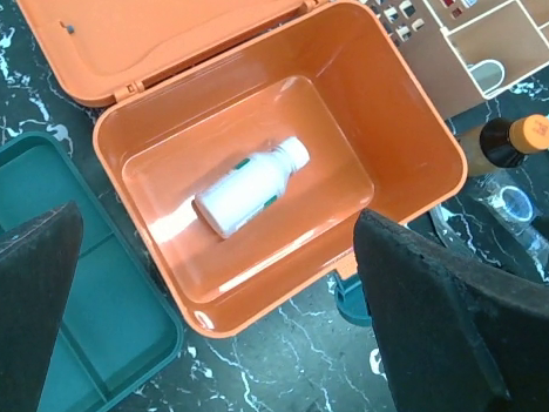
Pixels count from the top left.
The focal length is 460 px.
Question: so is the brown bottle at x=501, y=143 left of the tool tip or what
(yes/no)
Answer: no

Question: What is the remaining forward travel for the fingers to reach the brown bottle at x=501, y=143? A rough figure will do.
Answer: approx. 17cm

